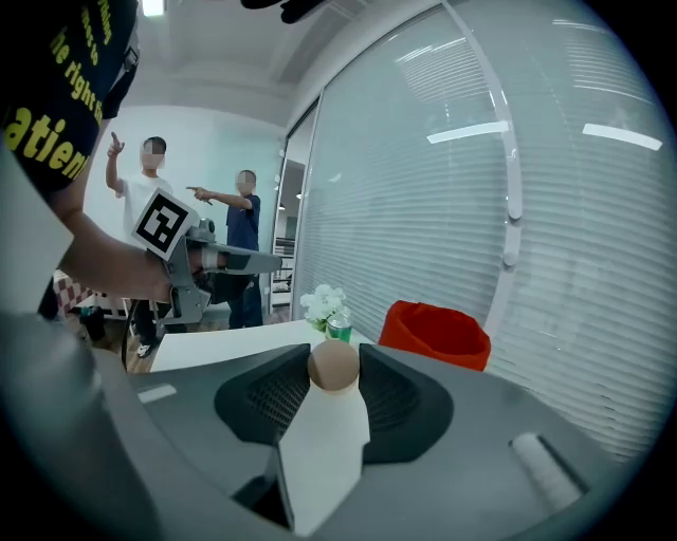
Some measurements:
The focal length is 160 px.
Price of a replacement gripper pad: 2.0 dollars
the surface at (322, 141) further than 200 cm from cam -> no
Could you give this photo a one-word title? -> Gripper
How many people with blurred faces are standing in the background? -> There are two people with blurred faces in the background.
Work out how far the surface at (323, 222) is from the camera's viewpoint. In centimetres, please. Reply in plain English. -> 84.3 cm, roughly.
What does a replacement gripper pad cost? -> A replacement gripper pad costs 2.0 dollars.
How far from the camera would you say the surface at (287, 327) is? In centimetres, please. Reply in plain English. -> Estimated at 50.8 cm.
How much farther from the camera is the surface at (269, 129) than the red bucket seen at (436, 330)? In centimetres, please. Reply in plain English. -> Something like 120.7 cm.
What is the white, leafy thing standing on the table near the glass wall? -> A bunch of white flowers
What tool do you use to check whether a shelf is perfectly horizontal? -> A spirit level
